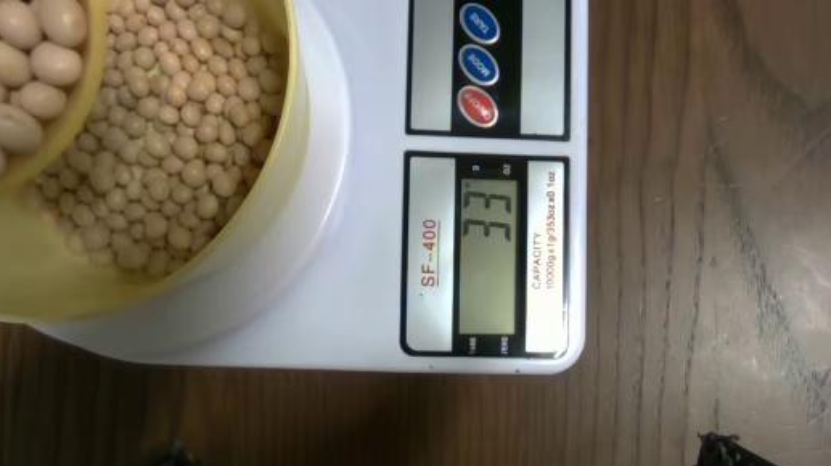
Along the camera's axes, how far is it from the scale at (412, 270) to the display at (487, 195) in each of left/right, up/down and forward/back?
A. 2.5 centimetres to the right, then 2.5 centimetres down, then 0.2 centimetres forward
B. 2.5 centimetres to the left, then 2.5 centimetres down, then 0.2 centimetres forward
C. 2.5 centimetres to the right, then 2.5 centimetres up, then 0.2 centimetres forward
D. 2.5 centimetres to the left, then 2.5 centimetres up, then 0.2 centimetres forward
C.
Is the width of the display at (487, 195) greater than 3.7 centimetres?
A. No
B. Yes
A.
